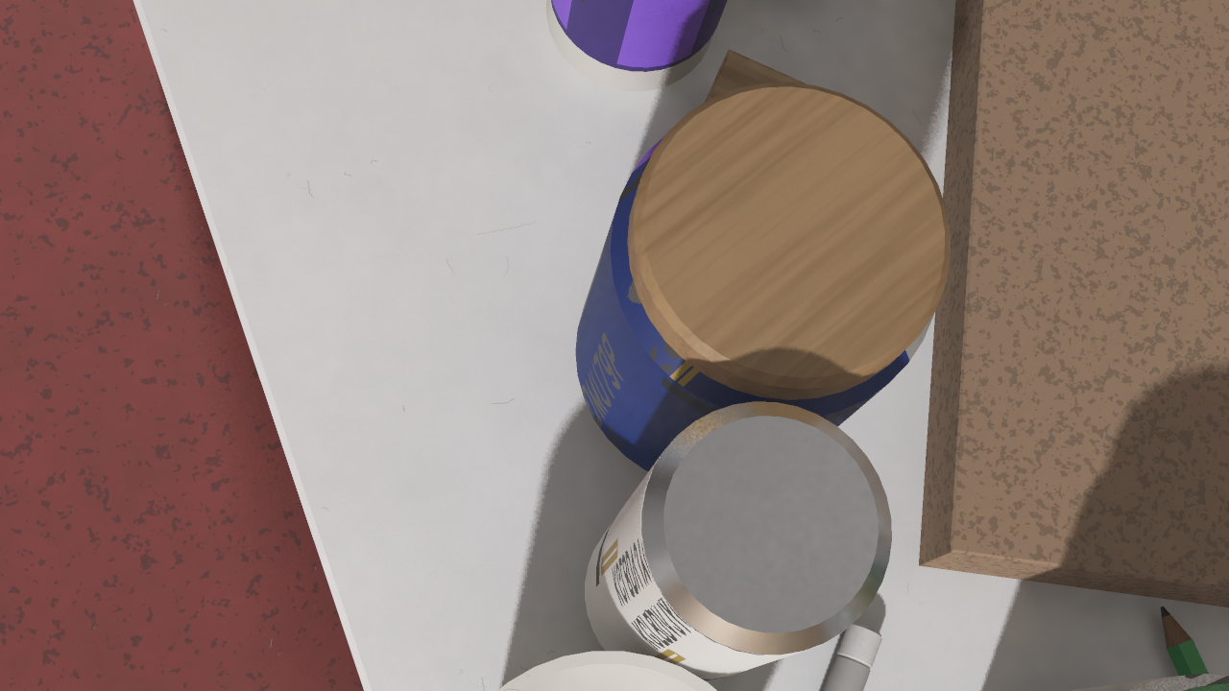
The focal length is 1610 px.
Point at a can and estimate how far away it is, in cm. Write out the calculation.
Pixel: (742, 543)
Endpoints: (641, 481), (845, 628)
Size in pixels = √((845 - 641)² + (628 - 481)²) = 251 px
Physical size ≈ 5.1 cm
Depth = focal length · physical size / size in pixels = 1610 · 5.1 / 251 = 32.7 cm
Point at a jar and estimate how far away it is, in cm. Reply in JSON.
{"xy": [761, 267], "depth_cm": 36.1}
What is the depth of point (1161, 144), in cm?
47.9
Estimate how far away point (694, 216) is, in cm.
36.2
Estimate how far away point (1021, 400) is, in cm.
45.4
